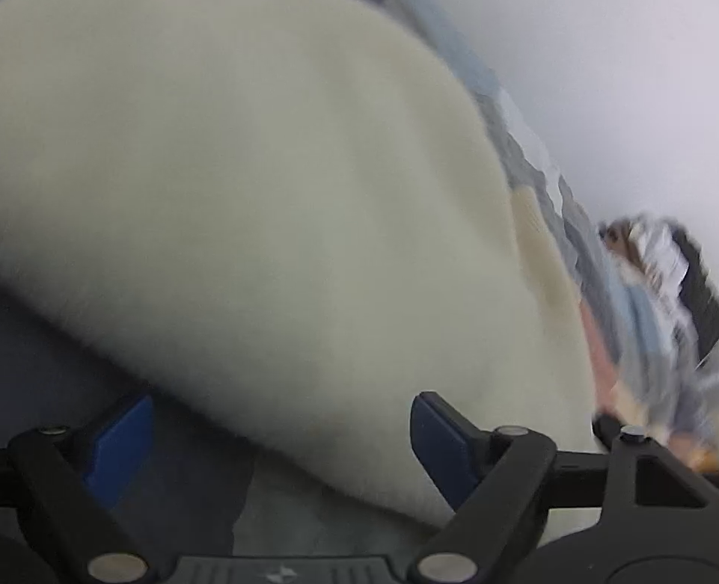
The spot at (14, 479) is at a depth of 81mm.
The spot at (25, 449) is at a depth of 86mm.
The spot at (161, 528) is at a depth of 170mm.
The spot at (586, 11) is at a depth of 1095mm.
The spot at (599, 318) is at a depth of 779mm.
The spot at (545, 96) is at a depth of 1269mm.
In this image, the depth of the spot at (459, 23) is roughly 1180mm.
The vector from the spot at (545, 96) to the spot at (14, 479) has a length of 1393mm.
